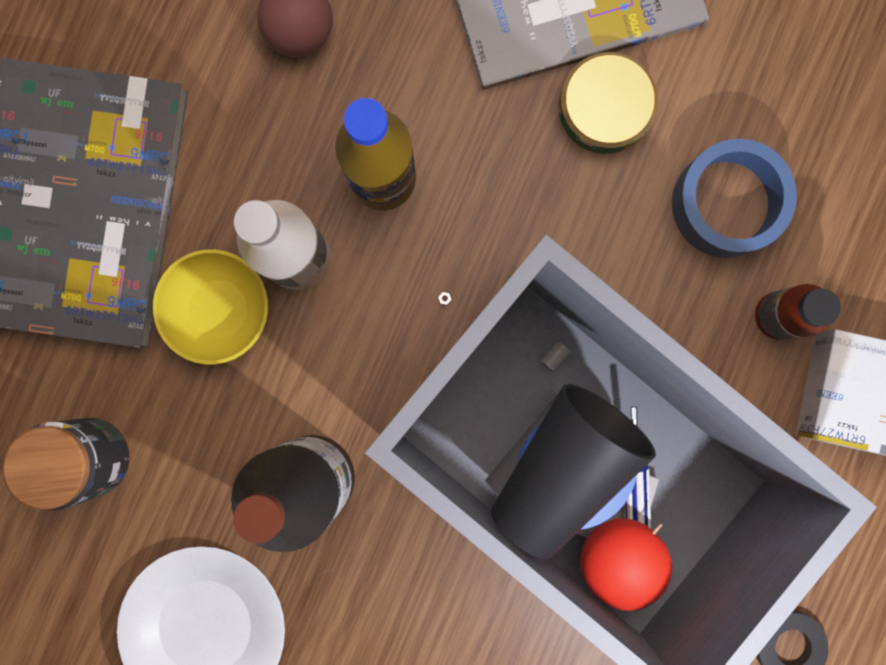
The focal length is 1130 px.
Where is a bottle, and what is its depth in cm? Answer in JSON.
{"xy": [797, 312], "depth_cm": 92.1}
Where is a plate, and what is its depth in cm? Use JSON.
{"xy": [201, 612], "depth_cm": 100.5}
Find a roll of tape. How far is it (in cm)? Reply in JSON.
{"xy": [812, 642], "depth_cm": 98.9}
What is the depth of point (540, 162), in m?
1.025
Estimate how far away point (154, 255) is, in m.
0.993
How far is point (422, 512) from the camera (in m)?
1.012
